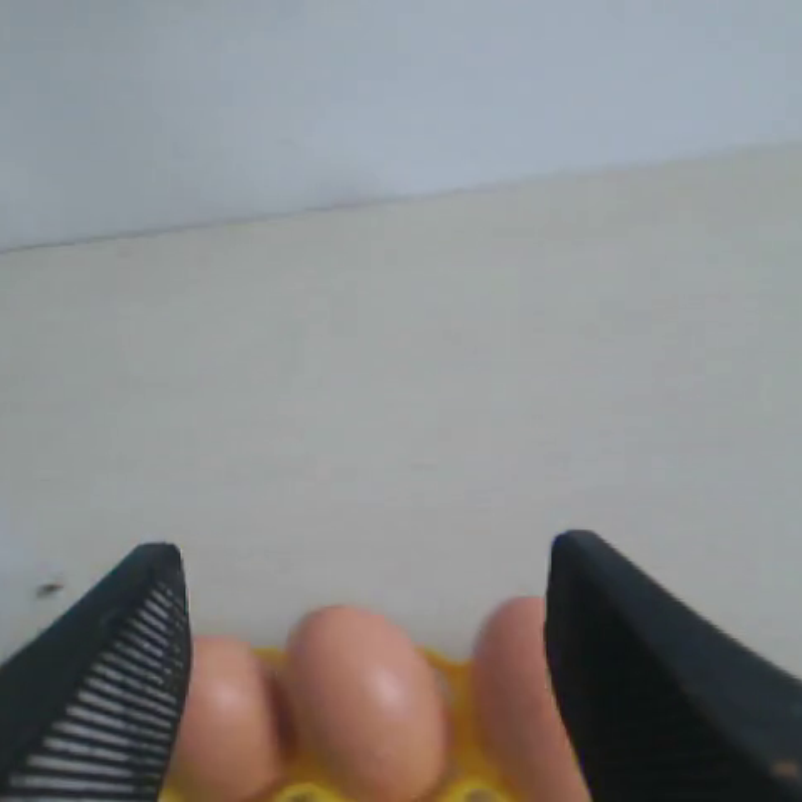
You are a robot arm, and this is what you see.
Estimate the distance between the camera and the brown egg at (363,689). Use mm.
about 215 mm
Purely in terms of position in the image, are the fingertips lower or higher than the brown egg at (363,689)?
higher
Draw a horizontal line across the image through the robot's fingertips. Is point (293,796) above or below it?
below
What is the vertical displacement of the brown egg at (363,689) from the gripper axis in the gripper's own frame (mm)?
down: 80 mm
